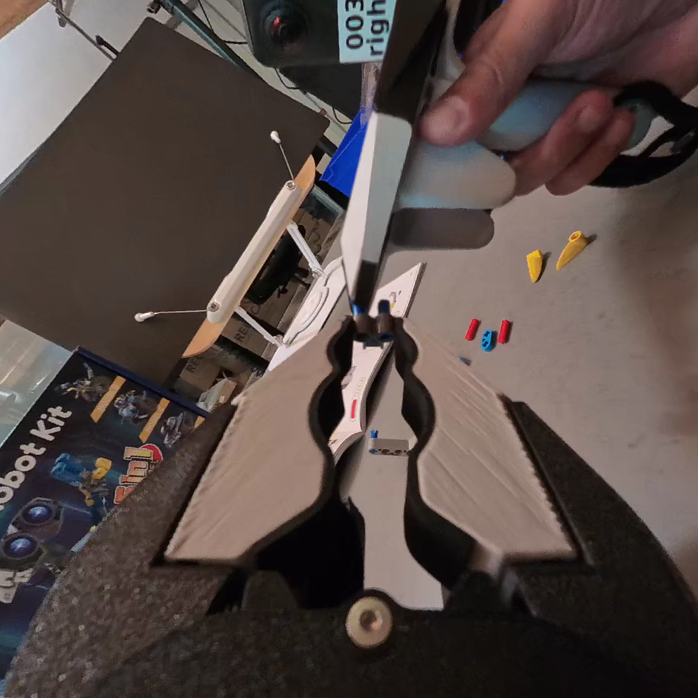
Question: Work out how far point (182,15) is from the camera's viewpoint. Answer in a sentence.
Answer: The distance between the camera and point (182,15) comes out to 0.752 meters.

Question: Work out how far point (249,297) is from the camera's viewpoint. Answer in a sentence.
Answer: The distance between the camera and point (249,297) comes out to 2.752 meters.

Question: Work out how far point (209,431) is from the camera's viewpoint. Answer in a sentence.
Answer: The distance between the camera and point (209,431) comes out to 0.088 meters.

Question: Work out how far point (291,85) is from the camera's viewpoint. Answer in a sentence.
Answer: The distance between the camera and point (291,85) comes out to 4.320 meters.

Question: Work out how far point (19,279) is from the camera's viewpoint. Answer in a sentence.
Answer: The distance between the camera and point (19,279) comes out to 0.504 meters.

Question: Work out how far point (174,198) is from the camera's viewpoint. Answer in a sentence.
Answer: The distance between the camera and point (174,198) comes out to 0.539 meters.

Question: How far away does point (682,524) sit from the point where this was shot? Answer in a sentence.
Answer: Point (682,524) is at a depth of 0.123 meters.

